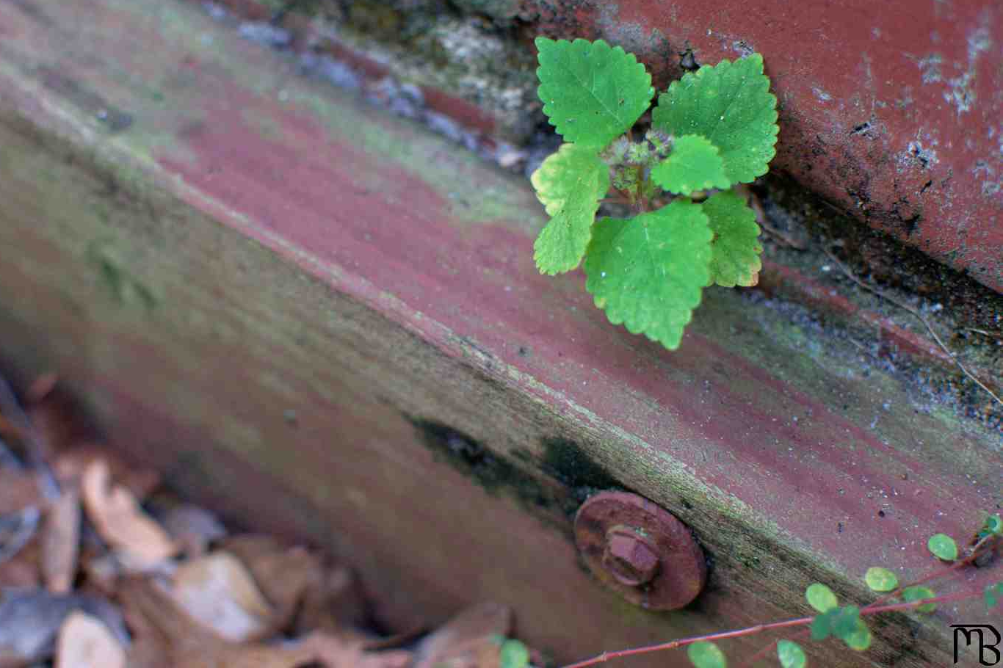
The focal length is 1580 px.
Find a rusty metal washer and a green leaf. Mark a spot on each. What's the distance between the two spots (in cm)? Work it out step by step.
Rusty metal washer: pixel (639, 550), depth ≈ 49.7 cm
Green leaf: pixel (651, 269), depth ≈ 46.5 cm
Offset across the image ≈ 8.8 cm
Depth offset = 49.7 − 46.5 = 3.2 cm
Distance = √(offset across the image² + depth offset²) = √(8.8² + 3.2²) = 9.4 cm
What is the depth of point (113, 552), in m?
0.65
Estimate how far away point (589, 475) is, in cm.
50.4
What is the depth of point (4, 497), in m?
0.66
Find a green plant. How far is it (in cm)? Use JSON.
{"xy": [651, 180], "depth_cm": 48.3}
